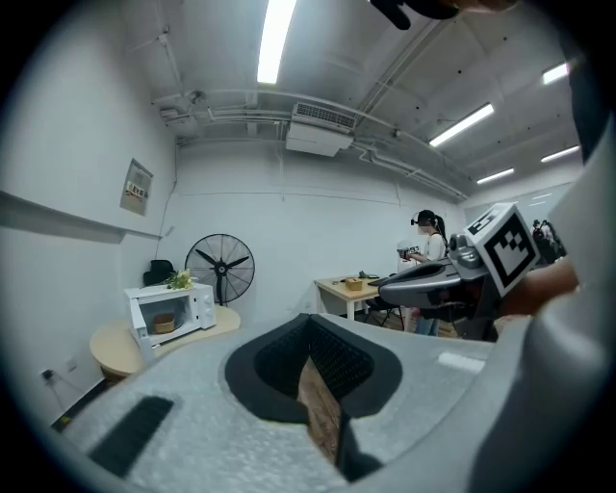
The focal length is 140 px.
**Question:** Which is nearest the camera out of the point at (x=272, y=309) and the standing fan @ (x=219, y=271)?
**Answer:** The standing fan @ (x=219, y=271)

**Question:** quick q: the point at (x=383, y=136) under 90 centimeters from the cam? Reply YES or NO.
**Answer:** NO

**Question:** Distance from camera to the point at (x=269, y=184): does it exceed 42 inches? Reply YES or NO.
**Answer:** YES

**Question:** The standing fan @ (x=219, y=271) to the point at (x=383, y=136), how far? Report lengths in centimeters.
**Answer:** 348.4 centimeters

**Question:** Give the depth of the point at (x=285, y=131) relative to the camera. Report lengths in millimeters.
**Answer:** 2122 millimeters

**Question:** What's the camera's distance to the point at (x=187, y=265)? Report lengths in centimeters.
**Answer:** 126.6 centimeters

